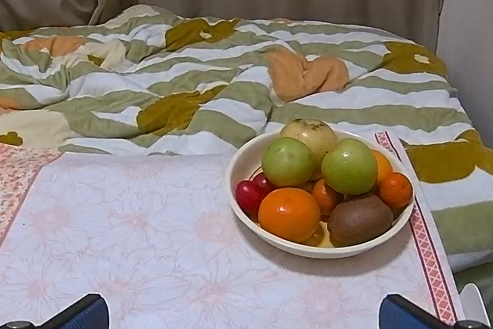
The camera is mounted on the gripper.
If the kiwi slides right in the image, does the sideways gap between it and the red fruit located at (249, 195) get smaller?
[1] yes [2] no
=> [2] no
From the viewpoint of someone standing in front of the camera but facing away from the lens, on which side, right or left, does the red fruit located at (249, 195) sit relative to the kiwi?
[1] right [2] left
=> [2] left
